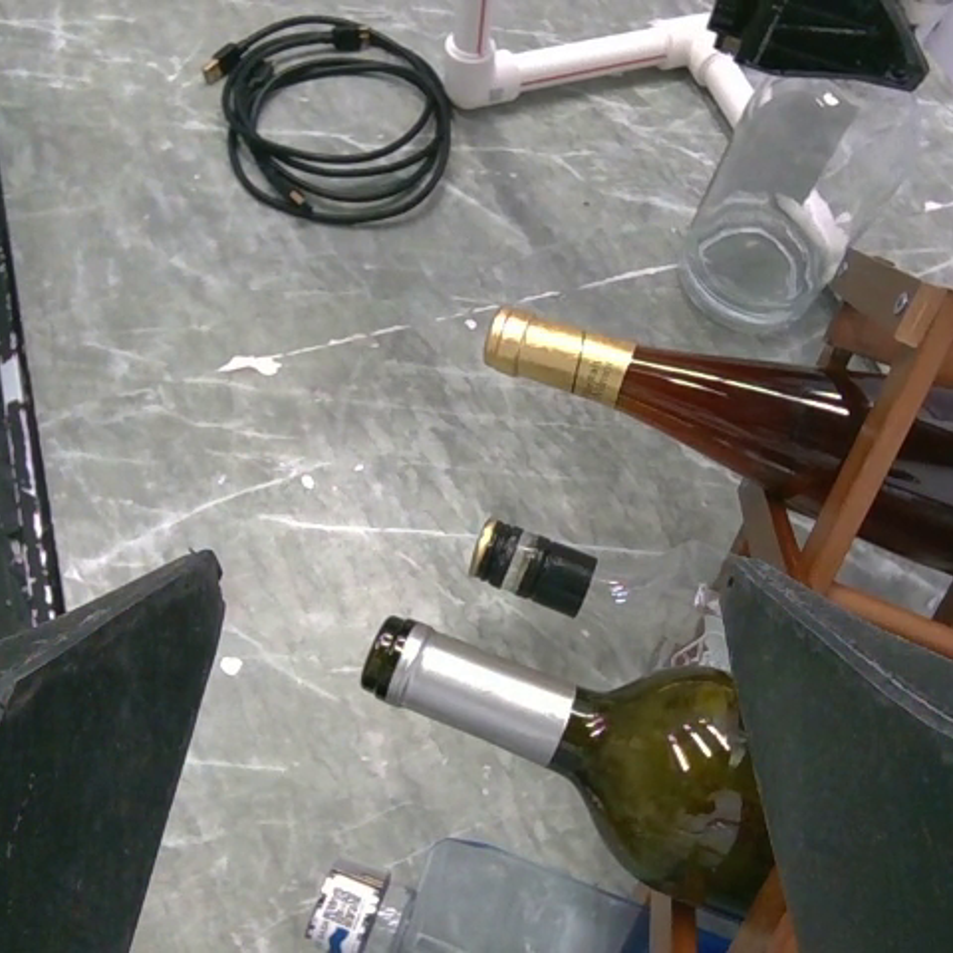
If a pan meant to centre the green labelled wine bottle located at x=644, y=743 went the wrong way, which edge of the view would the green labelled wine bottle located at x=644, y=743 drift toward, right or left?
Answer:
right
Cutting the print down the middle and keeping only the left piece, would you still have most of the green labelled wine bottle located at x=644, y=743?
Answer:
no
